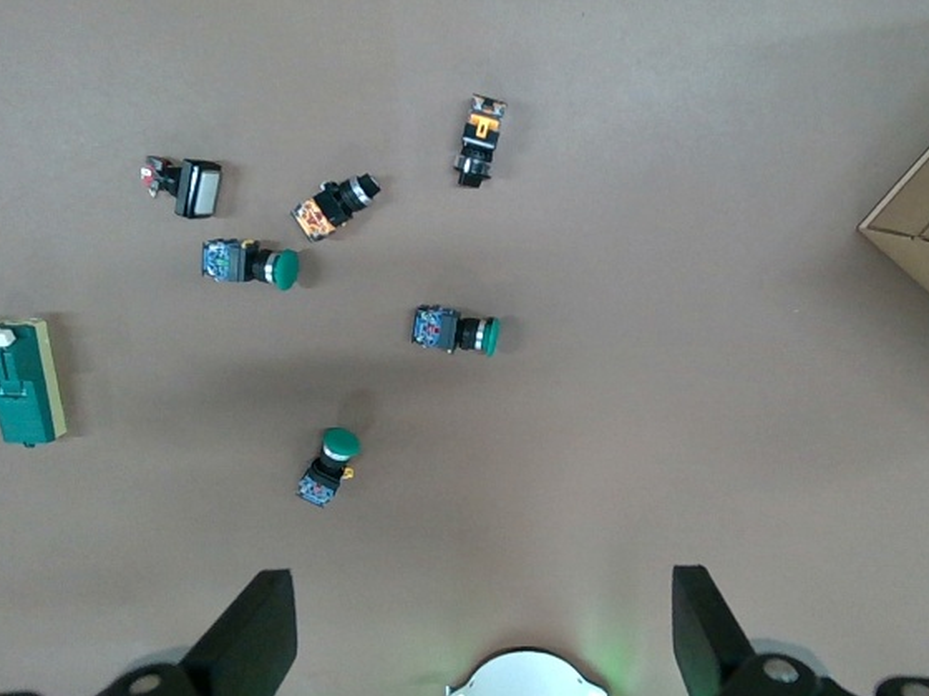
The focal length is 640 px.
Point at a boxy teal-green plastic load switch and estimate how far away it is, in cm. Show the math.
Location: (27, 398)
Opposite edges: (11, 322), (35, 445)
Apparent size = √((35 − 11)² + (445 − 322)²) = 125 px
Physical size ≈ 12.4 cm
Depth = focal length × physical size / apparent size = 640 × 12.4 / 125 = 63.5 cm
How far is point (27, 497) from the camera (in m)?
0.68
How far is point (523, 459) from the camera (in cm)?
66.9
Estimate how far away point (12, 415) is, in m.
0.61
